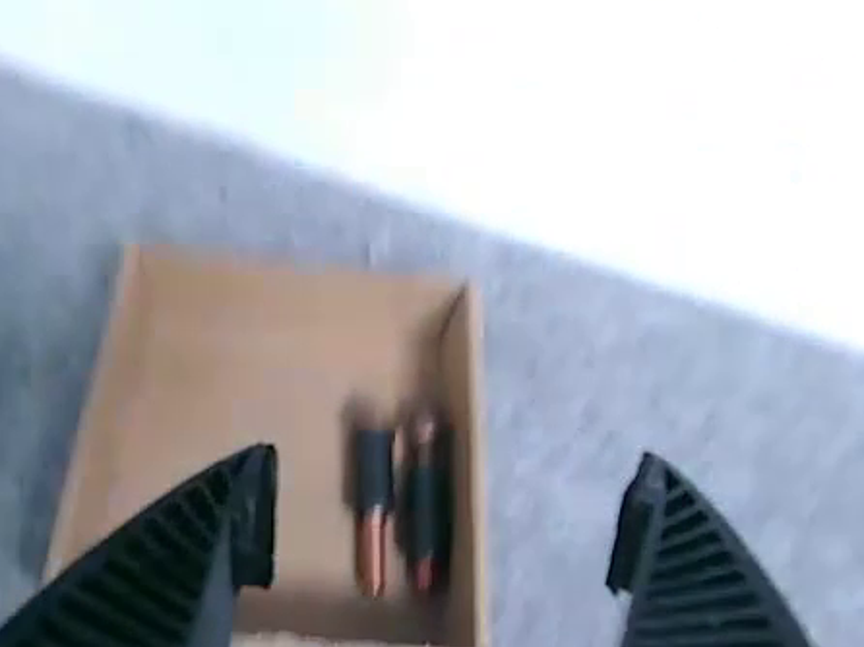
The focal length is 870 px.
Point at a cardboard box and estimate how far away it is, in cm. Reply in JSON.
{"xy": [229, 353], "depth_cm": 39.7}
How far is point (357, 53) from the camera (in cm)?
39.3
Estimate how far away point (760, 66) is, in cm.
33.6
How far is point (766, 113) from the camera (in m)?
0.351
